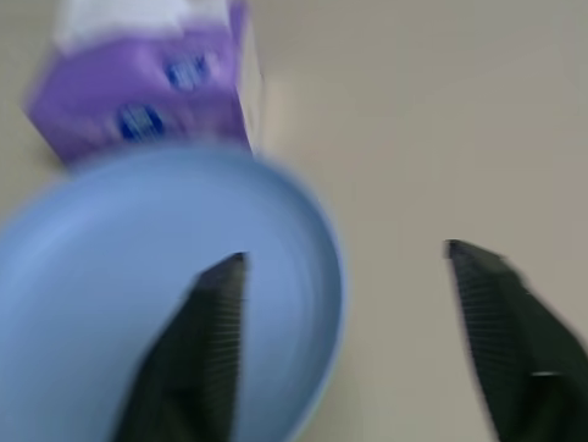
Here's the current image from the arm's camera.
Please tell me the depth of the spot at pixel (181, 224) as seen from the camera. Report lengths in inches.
10.2 in
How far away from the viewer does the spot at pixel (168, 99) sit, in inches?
10.2 in
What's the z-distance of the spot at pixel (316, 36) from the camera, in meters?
0.365 m
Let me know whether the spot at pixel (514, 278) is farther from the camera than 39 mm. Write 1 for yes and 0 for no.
1
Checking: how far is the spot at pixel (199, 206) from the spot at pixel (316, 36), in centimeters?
18.0 cm
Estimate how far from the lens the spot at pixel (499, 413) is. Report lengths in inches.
3.5 in
